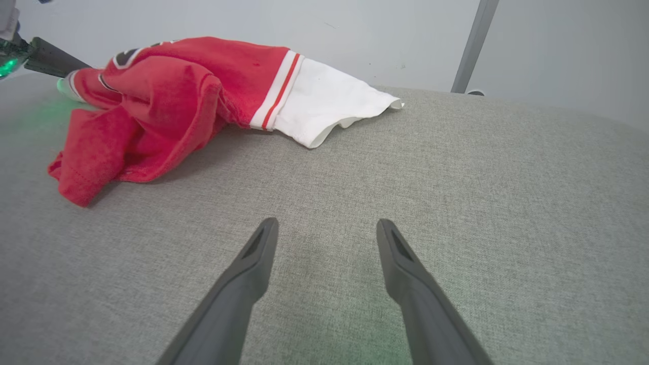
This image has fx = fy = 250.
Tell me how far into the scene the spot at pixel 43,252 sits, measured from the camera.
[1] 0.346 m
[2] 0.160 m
2
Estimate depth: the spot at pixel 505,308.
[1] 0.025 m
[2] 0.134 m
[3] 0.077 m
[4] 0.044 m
2
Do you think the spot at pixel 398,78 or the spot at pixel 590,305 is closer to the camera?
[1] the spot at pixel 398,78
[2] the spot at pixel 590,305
2
